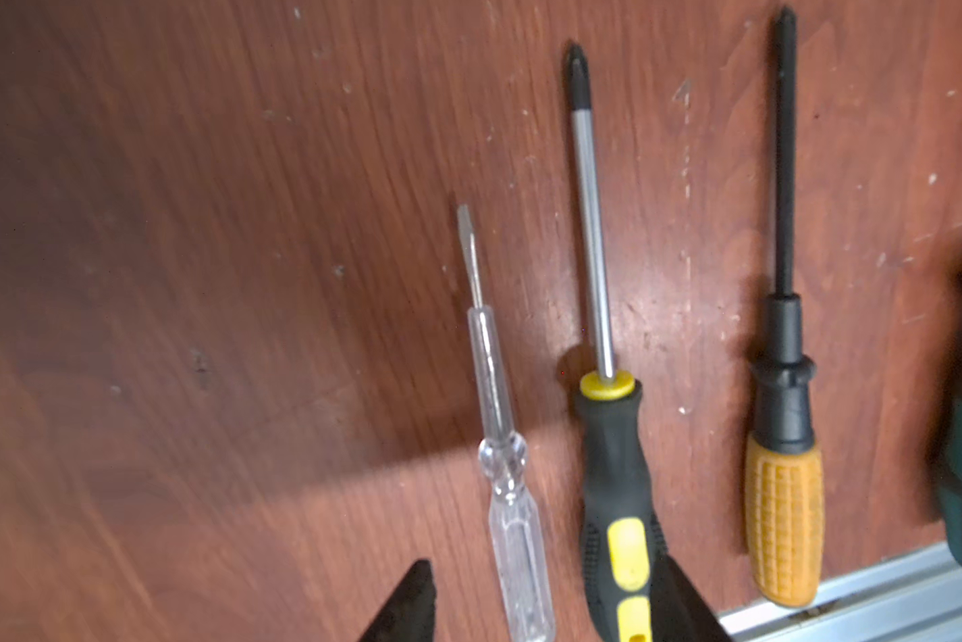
1. How far forward along the gripper's axis does the black-and-yellow screwdriver located at x=621, y=538 sit relative to the gripper's fingertips? (Unit: millimetres) Roughly is fine. Spell it out.
twenty-one millimetres
2. So is the black-and-yellow screwdriver located at x=621, y=538 left of the fingers, or right of them?
right
